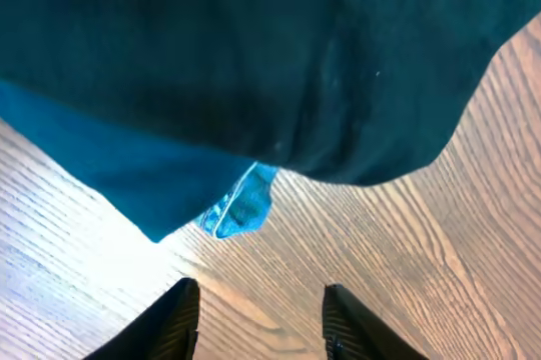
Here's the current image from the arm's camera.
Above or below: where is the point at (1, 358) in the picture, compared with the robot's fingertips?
Below
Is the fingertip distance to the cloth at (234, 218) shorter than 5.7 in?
Yes
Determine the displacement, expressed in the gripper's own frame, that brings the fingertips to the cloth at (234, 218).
Left by 0.6 in, then down by 1.3 in, then forward by 3.7 in
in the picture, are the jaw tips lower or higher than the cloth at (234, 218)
Lower
